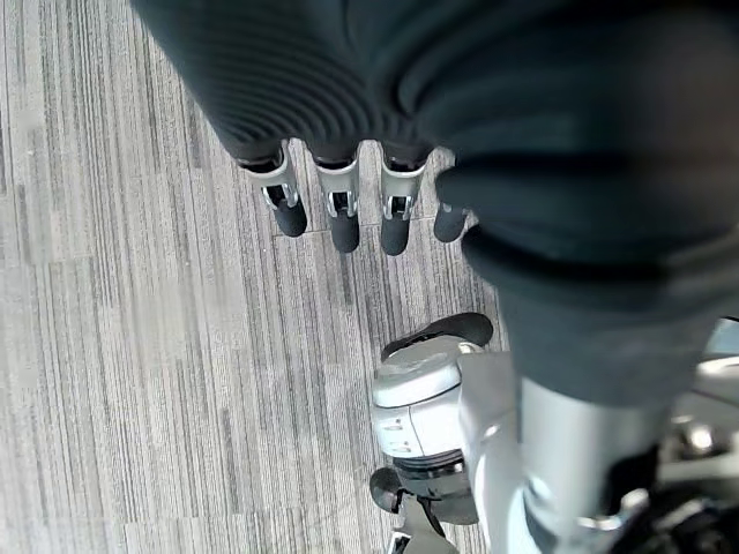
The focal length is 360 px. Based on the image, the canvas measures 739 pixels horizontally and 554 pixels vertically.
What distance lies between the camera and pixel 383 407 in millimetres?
268

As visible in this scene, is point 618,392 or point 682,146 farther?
point 618,392

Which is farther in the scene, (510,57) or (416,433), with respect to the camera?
(416,433)

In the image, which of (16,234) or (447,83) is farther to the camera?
(16,234)

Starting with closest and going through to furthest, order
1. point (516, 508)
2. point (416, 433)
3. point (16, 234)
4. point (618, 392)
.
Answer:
point (618, 392), point (516, 508), point (416, 433), point (16, 234)

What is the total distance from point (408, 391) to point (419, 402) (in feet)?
0.035

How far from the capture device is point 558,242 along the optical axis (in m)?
0.059

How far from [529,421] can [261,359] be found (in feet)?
1.769

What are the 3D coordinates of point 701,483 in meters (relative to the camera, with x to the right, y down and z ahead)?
(0.096, 0.055, 0.107)

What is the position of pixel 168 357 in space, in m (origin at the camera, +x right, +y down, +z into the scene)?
(-0.340, 0.097, 0.590)

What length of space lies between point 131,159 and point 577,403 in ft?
2.390

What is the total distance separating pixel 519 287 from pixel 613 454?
0.201 feet

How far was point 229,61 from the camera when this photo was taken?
0.208 ft

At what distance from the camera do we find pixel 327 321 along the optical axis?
1.917 feet

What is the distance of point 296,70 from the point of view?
0.064 meters

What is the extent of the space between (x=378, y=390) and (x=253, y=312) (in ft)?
1.235

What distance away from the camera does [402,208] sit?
192 mm

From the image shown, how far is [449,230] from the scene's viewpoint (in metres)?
0.204

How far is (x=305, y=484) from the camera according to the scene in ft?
1.905

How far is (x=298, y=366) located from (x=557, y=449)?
0.520 meters

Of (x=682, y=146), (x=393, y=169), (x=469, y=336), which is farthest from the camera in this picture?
(x=469, y=336)

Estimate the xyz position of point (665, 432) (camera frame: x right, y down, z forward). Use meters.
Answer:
(0.078, 0.037, 0.098)

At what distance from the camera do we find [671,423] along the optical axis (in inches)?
3.99
